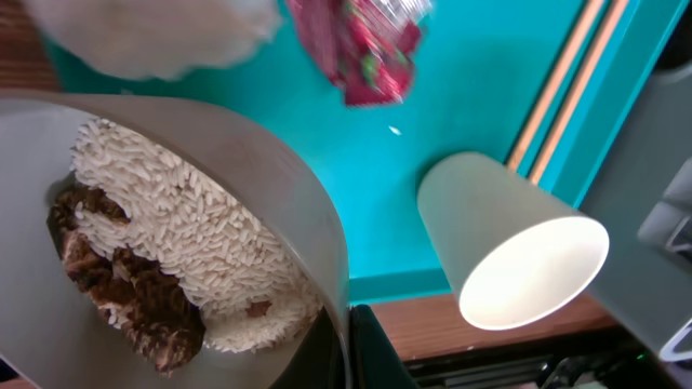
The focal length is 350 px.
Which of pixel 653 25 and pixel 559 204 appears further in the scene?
pixel 653 25

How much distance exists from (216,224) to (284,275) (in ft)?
0.09

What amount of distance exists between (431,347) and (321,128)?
265 mm

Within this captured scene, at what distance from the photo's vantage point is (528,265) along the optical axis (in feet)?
0.60

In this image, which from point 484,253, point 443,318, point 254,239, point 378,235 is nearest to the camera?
point 254,239

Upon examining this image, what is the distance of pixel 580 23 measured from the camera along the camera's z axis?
187 mm

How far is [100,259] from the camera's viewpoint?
112 mm

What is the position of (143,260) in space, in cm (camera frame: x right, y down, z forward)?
(-6.5, 2.1, 11.1)

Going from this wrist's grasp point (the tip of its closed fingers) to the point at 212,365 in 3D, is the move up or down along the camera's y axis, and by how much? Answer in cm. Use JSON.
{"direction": "down", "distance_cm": 2.7}

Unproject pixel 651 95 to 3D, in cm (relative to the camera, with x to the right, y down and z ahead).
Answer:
(18.2, -6.0, 20.7)

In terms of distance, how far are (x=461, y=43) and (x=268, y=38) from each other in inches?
3.83

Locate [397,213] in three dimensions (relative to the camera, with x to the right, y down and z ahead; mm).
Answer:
(34, 12, 238)

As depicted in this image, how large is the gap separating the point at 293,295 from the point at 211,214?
36mm

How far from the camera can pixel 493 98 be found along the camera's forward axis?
0.20 m

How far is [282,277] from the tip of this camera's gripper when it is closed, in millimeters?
25

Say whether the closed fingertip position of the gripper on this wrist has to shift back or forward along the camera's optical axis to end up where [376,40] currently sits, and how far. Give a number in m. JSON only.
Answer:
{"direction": "forward", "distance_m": 0.030}

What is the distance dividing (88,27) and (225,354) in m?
0.13

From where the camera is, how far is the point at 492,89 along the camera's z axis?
19.9cm

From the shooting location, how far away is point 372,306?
292 millimetres

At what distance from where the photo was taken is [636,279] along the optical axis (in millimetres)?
228

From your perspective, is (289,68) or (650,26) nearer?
(289,68)

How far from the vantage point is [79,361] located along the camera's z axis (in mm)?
115

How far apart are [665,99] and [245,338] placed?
0.26 meters

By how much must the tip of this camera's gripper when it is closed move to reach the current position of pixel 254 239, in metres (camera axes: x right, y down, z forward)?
(-0.027, -0.020, 0.010)

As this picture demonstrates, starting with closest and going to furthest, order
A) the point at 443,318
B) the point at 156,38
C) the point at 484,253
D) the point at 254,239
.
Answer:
1. the point at 254,239
2. the point at 156,38
3. the point at 484,253
4. the point at 443,318

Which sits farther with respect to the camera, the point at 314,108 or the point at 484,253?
the point at 314,108

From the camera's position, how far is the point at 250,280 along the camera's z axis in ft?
0.36
